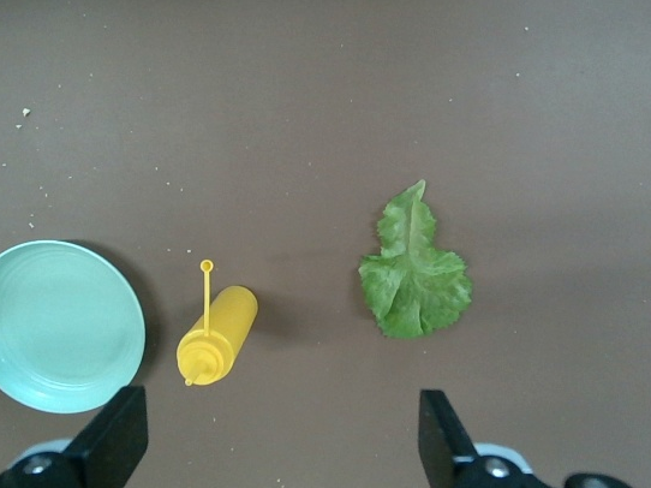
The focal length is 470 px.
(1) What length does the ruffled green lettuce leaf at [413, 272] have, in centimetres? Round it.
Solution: About 14 centimetres.
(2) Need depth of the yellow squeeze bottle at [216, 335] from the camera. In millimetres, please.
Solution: Approximately 381 millimetres.
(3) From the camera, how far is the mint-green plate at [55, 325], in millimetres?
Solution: Roughly 525 millimetres from the viewpoint.
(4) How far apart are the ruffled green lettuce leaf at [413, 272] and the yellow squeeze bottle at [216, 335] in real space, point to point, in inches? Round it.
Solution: Looks like 9 inches.
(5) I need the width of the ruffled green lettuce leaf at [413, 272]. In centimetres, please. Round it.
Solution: Approximately 9 centimetres.
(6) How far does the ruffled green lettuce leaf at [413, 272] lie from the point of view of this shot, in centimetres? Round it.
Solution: 50 centimetres.
